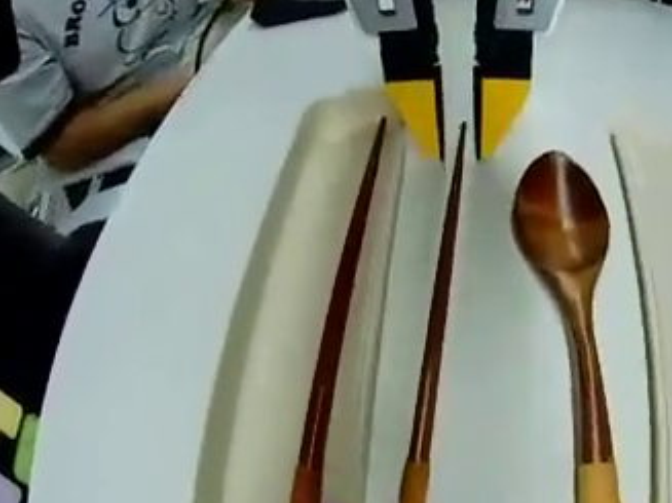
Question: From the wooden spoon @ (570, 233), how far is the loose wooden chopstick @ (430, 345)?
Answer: The distance is about 7.0 cm.

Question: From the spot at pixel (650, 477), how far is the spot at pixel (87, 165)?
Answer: The distance is about 67.2 cm.

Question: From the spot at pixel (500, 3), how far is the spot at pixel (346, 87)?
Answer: The distance is about 13.8 cm.

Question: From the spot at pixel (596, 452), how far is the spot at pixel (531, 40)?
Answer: The distance is about 15.3 cm.

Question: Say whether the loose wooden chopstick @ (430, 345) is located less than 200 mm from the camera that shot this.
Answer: yes

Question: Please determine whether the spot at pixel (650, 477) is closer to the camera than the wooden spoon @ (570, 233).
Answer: yes

